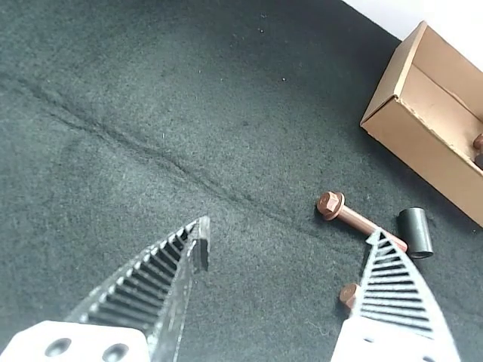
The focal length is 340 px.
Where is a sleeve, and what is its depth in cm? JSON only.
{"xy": [415, 231], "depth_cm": 29.2}
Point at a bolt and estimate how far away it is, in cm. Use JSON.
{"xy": [355, 220], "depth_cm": 27.5}
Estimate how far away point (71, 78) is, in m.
0.24
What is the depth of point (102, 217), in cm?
20.9
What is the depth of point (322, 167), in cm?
30.6
